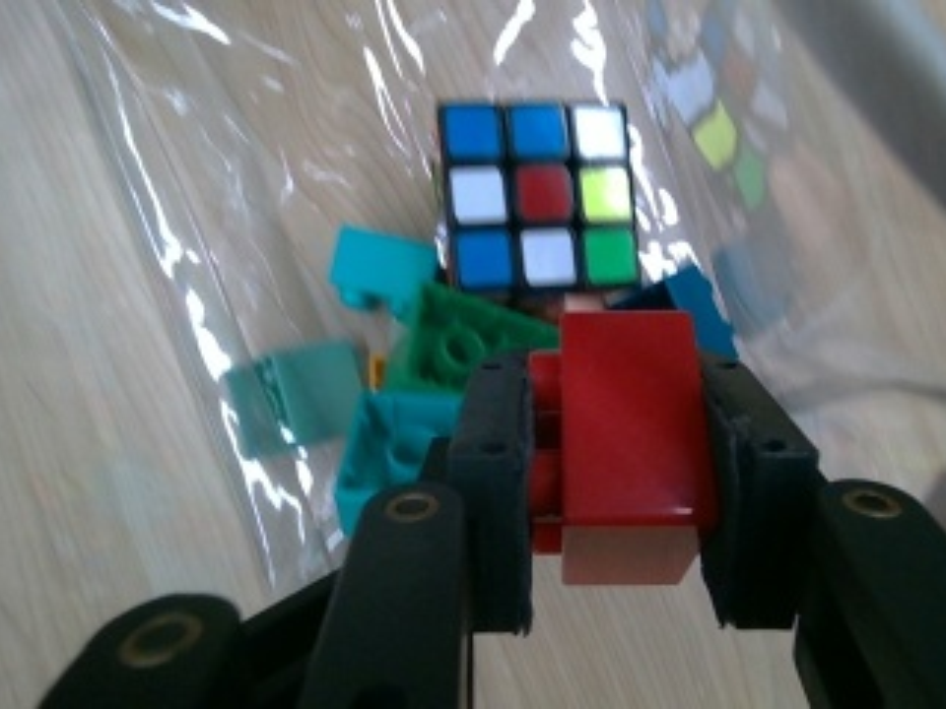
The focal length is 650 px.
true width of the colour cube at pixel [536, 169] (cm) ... 5.5
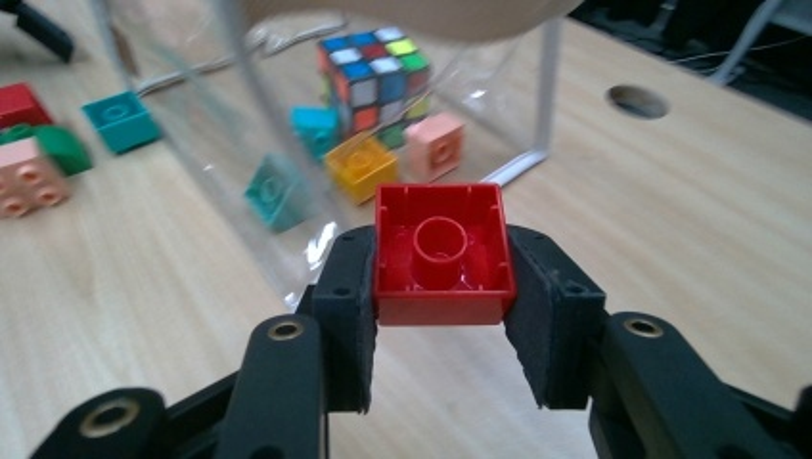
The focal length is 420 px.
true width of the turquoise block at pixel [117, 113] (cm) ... 3.3
